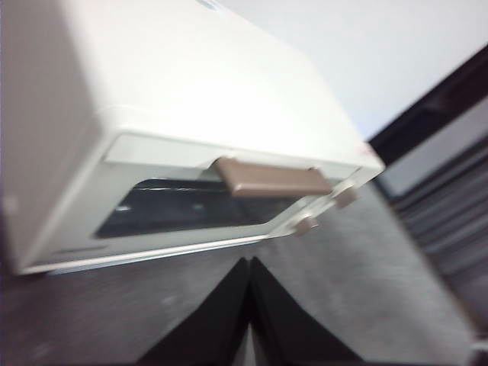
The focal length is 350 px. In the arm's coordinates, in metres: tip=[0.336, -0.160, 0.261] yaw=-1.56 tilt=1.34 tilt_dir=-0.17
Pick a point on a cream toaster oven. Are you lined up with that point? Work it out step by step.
Cream toaster oven: at (168, 131)
Where the gripper would land if lowered vertically: below the image
Offset right in the image ≈ -0.039 m
Offset up in the image ≈ 0.091 m
Image right, in the arm's axes = (cos(yaw), sin(yaw)) = (cos(-1.56), sin(-1.56)) = (0.011, -1.000)
Image up, in the arm's axes = (-sin(yaw), cos(yaw)) = (1.000, 0.011)
Move = offset right × image right + offset up × image up = -0.039 × (0.011, -1.000) + 0.091 × (1.000, 0.011) = (0.091, 0.040) m
Goal = tip + move = (0.336, -0.160) + (0.091, 0.040) = (0.427, -0.120) m
Length of the move = √(0.091² + 0.040²) = 0.099 m
Lined up (within 0.02 m)? 0.099 ≥ 0.02, so no
